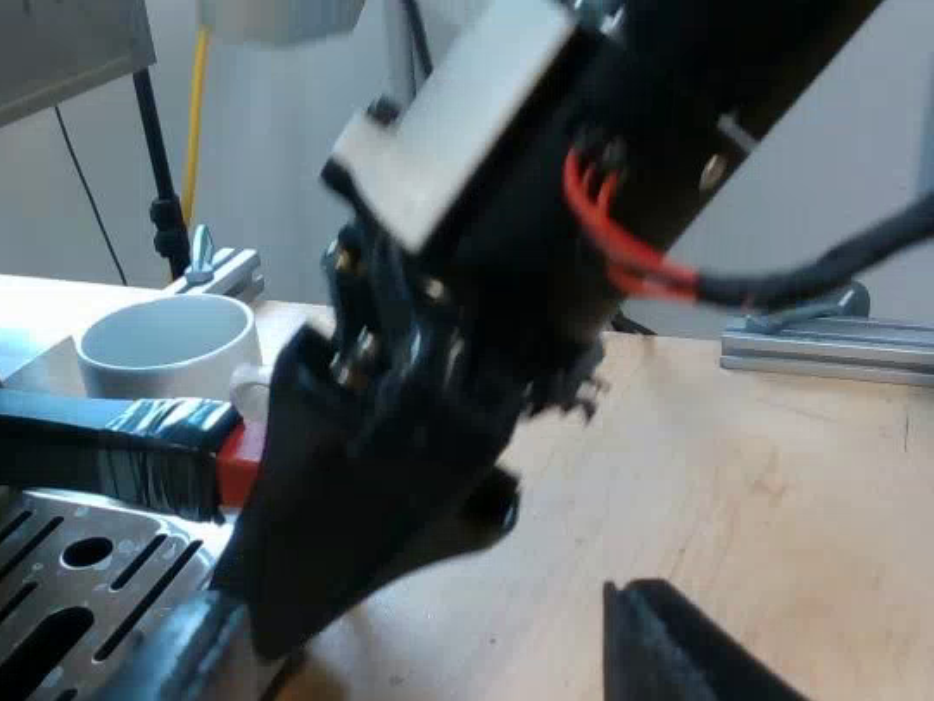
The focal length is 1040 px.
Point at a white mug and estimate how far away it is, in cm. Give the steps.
Location: (166, 347)
Edge pixels: (76, 347), (258, 347)
Span in pixels = 258 - 76 = 182 px
Real span: about 8.2 cm
Distance from the camera = focal length * real span / span in pixels = 1040 * 8.2 / 182 = 46.9 cm
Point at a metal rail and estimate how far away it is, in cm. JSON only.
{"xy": [831, 342], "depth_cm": 56.4}
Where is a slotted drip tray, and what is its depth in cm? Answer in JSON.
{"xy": [19, 601], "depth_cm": 37.6}
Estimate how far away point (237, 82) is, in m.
1.250
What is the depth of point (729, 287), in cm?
19.4
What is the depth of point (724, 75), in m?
0.190
